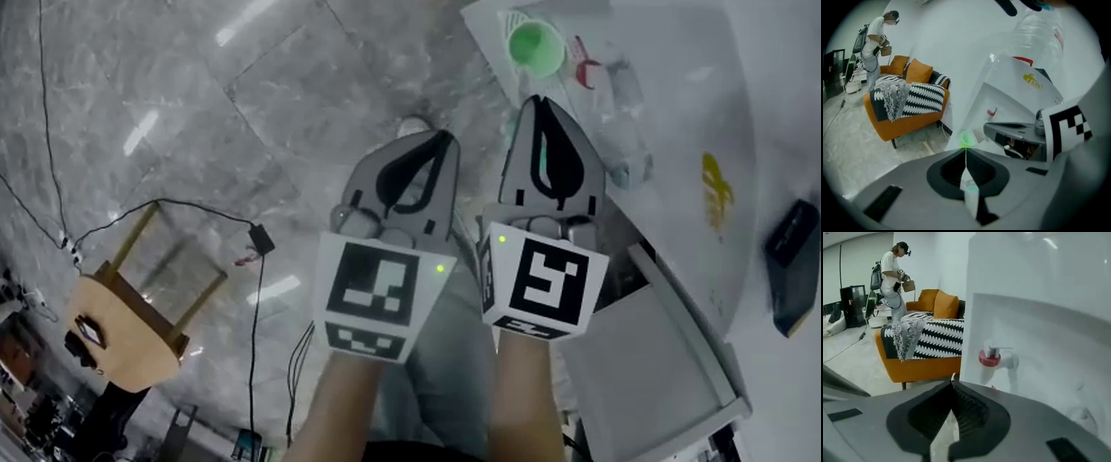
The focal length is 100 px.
Input: is the spot at pixel (1013,374) nearer to camera compared to the spot at pixel (955,348)
(1) Yes
(2) No
Output: 1
Input: Work out which of the spot at pixel (944,255) and the orange sofa at (916,367) is closer to the camera.
(1) the orange sofa at (916,367)
(2) the spot at pixel (944,255)
Output: 1
Input: What distance is the spot at pixel (898,359) from the camera at?
(1) 0.18 m
(2) 0.51 m
(3) 0.30 m
(4) 0.87 m
Output: 2
